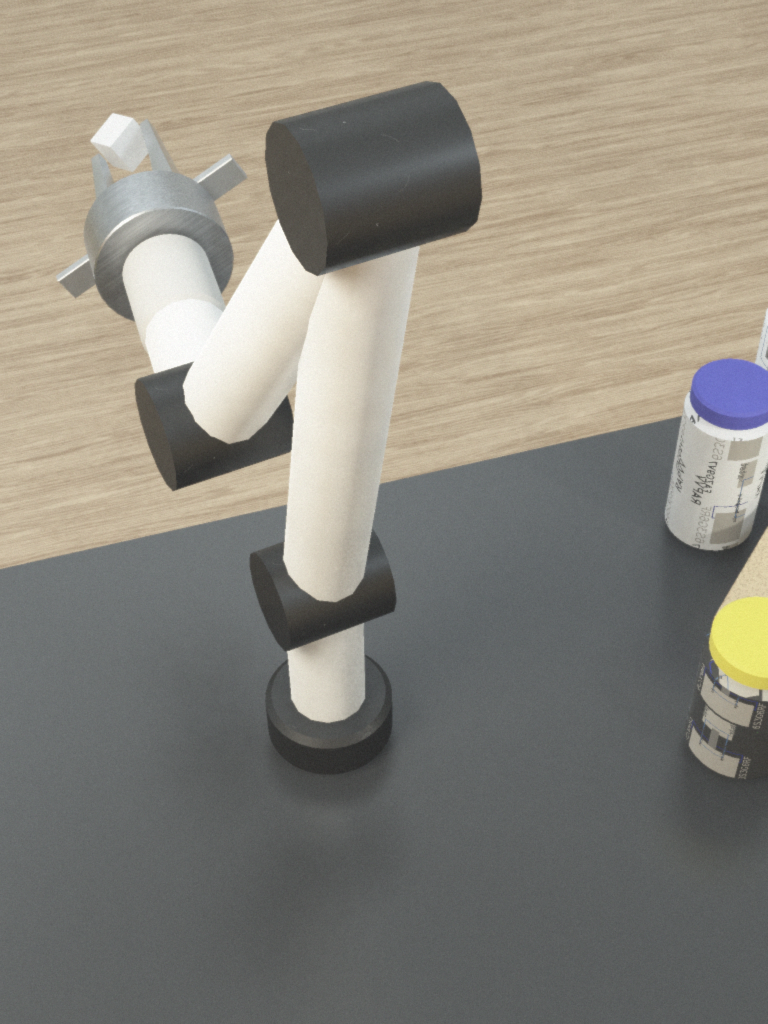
The block at 121,142 from the jar at 720,455, distance? No need to be exact.
Answer:
approx. 17 in
distance from point 748,638 to point 764,769? No need to be exact.
Answer:
approx. 4 in
Please tell me the depth of the block at 121,142 as seen from the camera. No need to be exact.
Answer:
approx. 38 in
Work out how far point 761,926 is from the camera's viewpoint. No need to be exact.
Answer:
approx. 34 in
Check if point 627,173 is closer to camera than point 764,769.
Answer:
no
